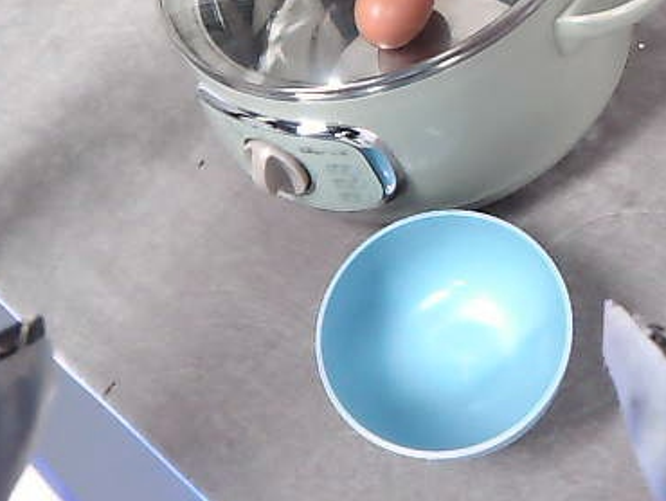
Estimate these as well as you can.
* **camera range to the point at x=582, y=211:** 44 centimetres
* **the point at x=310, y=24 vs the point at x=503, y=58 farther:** the point at x=310, y=24
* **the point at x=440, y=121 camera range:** 37 centimetres
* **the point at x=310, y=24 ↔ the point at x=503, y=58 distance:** 19 centimetres
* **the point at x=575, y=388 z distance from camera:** 40 centimetres
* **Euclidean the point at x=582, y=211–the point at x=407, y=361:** 13 centimetres
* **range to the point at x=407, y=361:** 42 centimetres
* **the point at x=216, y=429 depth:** 45 centimetres
